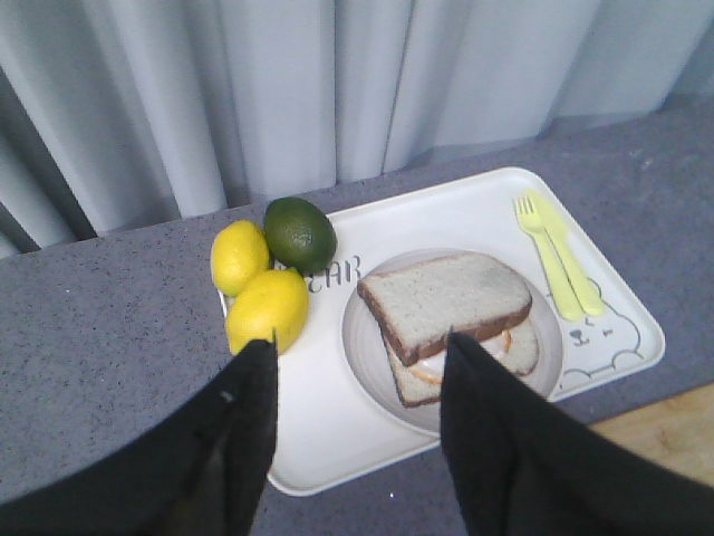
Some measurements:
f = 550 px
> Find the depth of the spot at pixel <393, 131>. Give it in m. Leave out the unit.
0.597
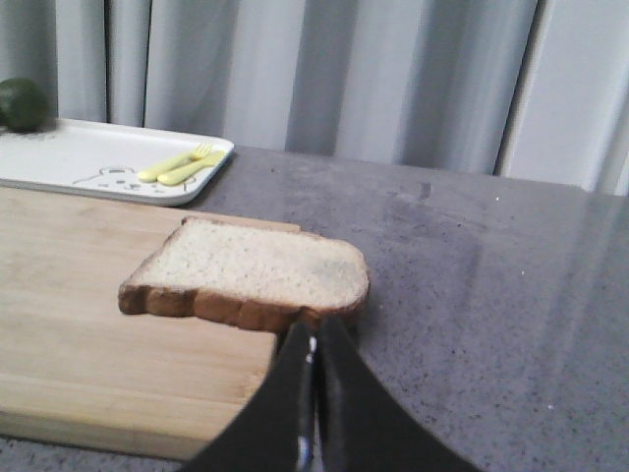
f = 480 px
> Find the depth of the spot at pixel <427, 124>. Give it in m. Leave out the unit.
0.739
